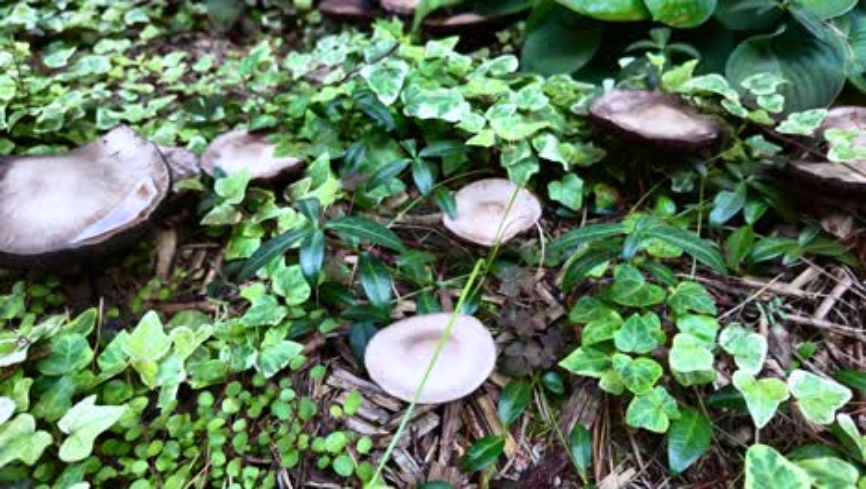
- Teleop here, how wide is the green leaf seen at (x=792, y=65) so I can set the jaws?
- Probably around 8.9 centimetres.
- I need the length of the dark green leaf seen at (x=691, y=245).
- Around 5.3 centimetres long.
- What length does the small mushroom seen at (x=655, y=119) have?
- Probably 9.4 centimetres.
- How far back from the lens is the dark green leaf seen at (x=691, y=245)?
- I'd say 54.6 centimetres.
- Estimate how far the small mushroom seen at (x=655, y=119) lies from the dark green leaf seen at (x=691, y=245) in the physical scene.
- 11.7 centimetres
